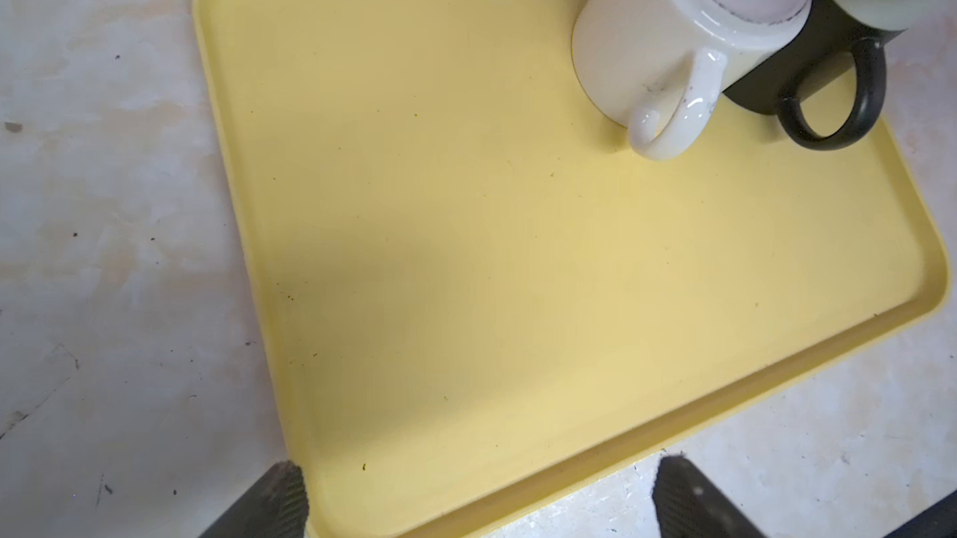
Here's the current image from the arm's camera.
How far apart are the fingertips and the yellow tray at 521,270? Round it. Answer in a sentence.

Distance is 14 cm.

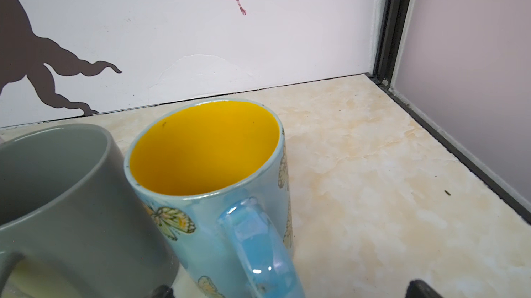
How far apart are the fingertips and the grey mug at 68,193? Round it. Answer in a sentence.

Distance is 11 cm.

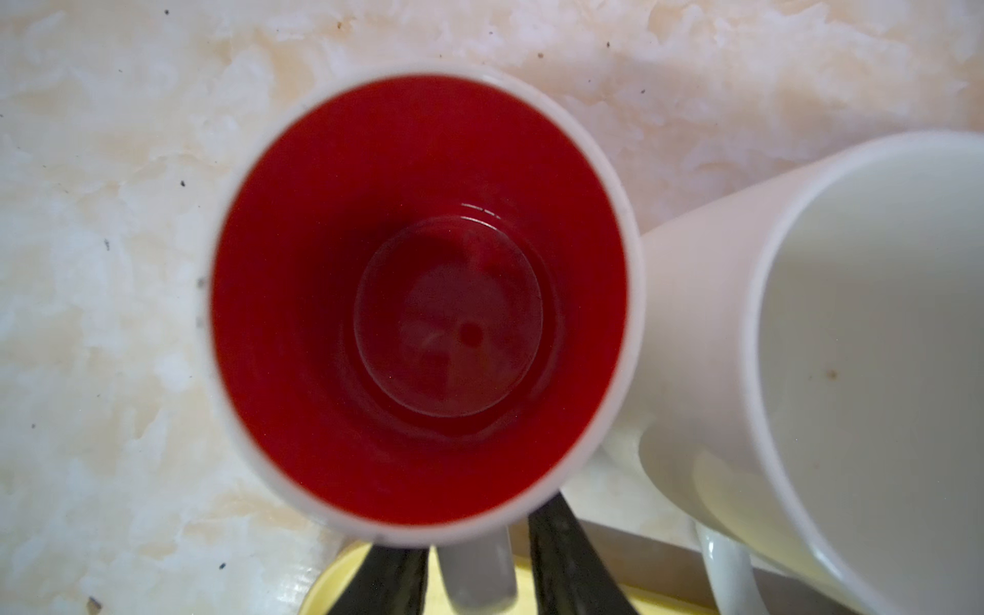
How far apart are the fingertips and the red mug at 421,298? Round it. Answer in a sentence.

Distance is 6 cm.

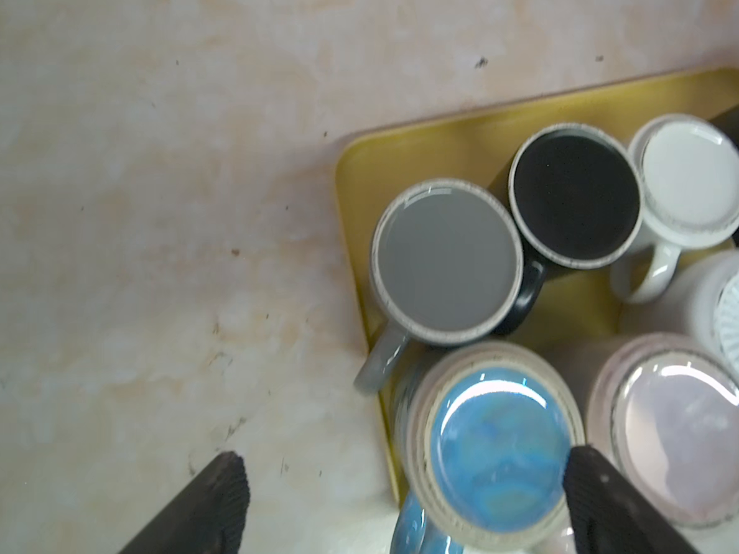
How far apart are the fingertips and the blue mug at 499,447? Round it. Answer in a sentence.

Distance is 11 cm.

